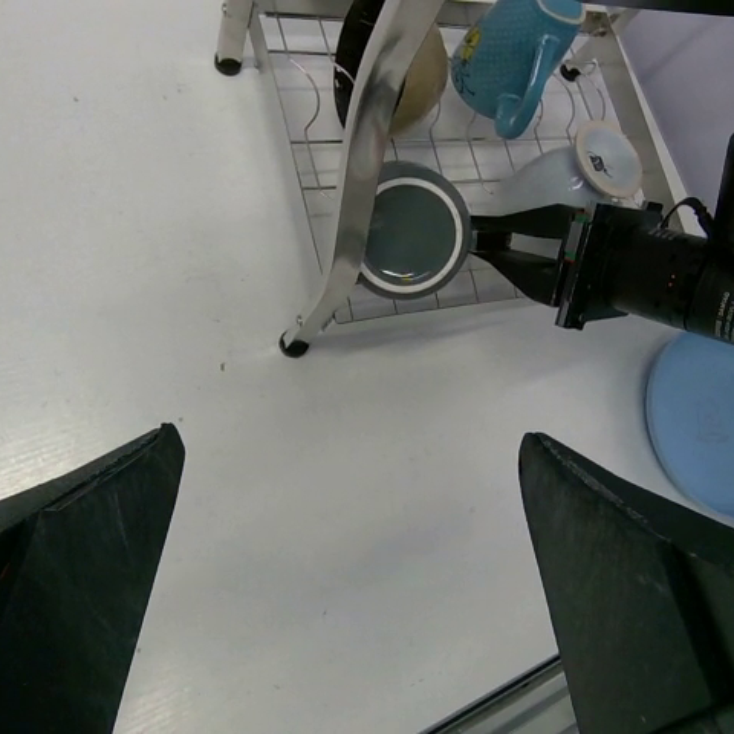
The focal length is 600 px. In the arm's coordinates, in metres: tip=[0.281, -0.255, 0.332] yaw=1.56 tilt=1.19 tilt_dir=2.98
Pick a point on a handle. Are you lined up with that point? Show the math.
Handle: at (516, 110)
Where the gripper would land if lowered straight down: (210, 508)
Offset right in the picture ≈ 0.212 m
Offset up in the picture ≈ 0.332 m
Picture right, in the arm's axes = (cos(yaw), sin(yaw)) = (cos(1.56), sin(1.56)) = (0.011, 1.000)
Picture up, in the arm's axes = (-sin(yaw), cos(yaw)) = (-1.000, 0.011)
Move = offset right × picture right + offset up × picture up = 0.212 × (0.011, 1.000) + 0.332 × (-1.000, 0.011) = (-0.330, 0.216) m
Goal = tip + move = (0.281, -0.255) + (-0.330, 0.216) = (-0.049, -0.039) m
Distance to move = √((-0.330)² + 0.216²) = 0.394 m
Lined up (within 0.02 m)? 0.394 ≥ 0.02, so no
